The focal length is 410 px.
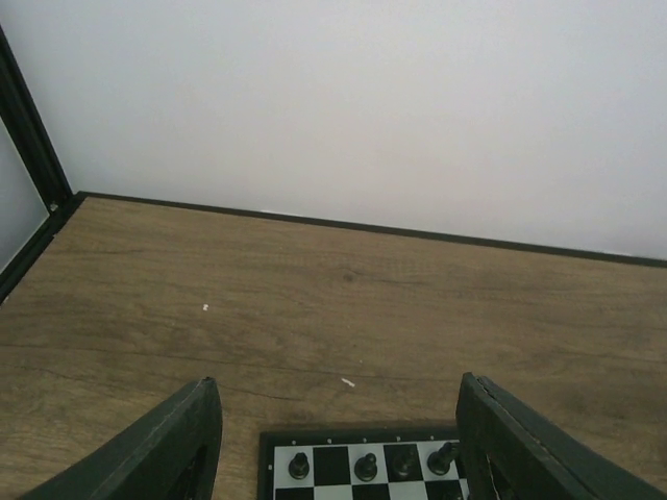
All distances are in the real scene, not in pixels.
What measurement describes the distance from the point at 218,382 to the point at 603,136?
0.540 meters

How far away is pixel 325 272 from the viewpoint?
526mm

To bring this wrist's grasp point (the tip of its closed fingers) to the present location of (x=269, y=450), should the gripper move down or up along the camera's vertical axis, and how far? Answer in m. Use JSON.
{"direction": "down", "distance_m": 0.135}

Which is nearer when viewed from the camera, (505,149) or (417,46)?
(417,46)

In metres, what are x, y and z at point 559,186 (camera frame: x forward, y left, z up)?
(0.562, -0.307, 0.092)

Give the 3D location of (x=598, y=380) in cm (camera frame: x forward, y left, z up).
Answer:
(45.8, -29.6, -14.4)

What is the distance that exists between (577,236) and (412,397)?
399 millimetres

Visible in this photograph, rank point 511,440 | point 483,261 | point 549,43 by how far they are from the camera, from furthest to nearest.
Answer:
point 483,261
point 549,43
point 511,440

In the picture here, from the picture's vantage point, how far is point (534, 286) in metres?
0.551

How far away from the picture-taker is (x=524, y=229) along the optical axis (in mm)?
619

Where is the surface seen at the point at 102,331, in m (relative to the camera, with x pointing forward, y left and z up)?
(0.429, 0.249, -0.083)

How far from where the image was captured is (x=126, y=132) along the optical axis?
0.533 m

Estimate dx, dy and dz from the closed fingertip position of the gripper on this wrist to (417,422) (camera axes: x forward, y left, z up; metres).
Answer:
(0.305, -0.078, -0.131)

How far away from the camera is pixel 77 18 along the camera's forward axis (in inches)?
17.21

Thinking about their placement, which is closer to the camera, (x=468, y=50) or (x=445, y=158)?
(x=468, y=50)

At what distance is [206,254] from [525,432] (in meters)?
0.501

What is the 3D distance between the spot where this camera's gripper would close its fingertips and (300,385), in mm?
336

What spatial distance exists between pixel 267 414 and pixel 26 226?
1.460 feet

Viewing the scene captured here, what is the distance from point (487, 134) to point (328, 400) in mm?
372

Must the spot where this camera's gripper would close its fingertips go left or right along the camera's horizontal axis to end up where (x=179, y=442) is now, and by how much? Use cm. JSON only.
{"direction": "left", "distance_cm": 2.9}

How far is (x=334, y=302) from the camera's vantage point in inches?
19.40

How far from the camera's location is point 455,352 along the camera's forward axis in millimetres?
463

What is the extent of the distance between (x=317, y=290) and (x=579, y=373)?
1.044 feet

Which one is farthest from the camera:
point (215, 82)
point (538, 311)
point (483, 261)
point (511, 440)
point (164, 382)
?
point (483, 261)

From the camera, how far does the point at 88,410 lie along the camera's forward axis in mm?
370

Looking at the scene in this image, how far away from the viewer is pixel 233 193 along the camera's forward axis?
0.595 metres

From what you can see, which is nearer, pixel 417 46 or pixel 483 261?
pixel 417 46
